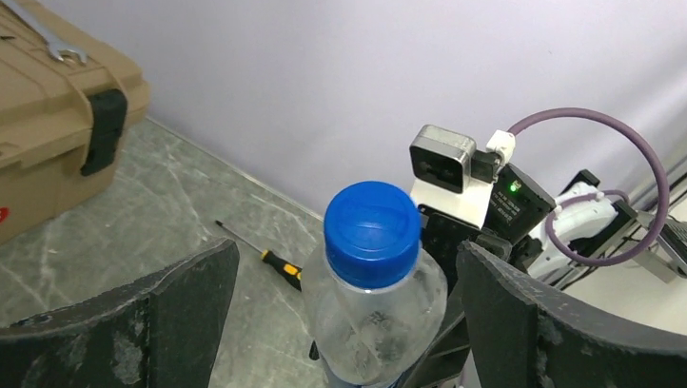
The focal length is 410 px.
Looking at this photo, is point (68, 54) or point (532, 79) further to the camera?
point (532, 79)

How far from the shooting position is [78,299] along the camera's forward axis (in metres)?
0.499

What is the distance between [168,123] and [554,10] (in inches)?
29.22

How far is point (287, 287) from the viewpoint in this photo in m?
0.658

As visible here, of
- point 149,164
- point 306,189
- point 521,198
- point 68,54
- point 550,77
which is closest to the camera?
point 521,198

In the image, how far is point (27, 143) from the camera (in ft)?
1.325

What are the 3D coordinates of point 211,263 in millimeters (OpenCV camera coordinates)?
(-40, 21, 126)

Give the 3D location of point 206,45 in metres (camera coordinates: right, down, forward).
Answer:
(-0.253, -0.274, 0.769)

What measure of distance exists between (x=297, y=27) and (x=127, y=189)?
1.269 feet

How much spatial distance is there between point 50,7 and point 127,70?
0.456 m

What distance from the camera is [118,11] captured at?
778 mm

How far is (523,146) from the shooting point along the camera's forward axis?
0.718m

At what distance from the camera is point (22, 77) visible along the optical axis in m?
0.417

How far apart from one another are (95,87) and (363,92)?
16.50 inches

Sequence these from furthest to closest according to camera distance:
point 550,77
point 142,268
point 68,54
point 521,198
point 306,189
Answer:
1. point 306,189
2. point 550,77
3. point 142,268
4. point 68,54
5. point 521,198

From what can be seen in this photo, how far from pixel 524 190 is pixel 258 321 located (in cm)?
41.6

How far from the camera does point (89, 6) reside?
785 mm

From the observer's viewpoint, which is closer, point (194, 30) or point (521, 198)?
point (521, 198)

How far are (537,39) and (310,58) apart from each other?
377 mm

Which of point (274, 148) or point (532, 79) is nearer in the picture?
point (532, 79)

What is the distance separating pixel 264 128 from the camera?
0.824 m

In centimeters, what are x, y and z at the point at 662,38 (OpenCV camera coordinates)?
(47.8, -23.3, 59.0)

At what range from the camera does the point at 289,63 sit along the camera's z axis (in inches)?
29.46
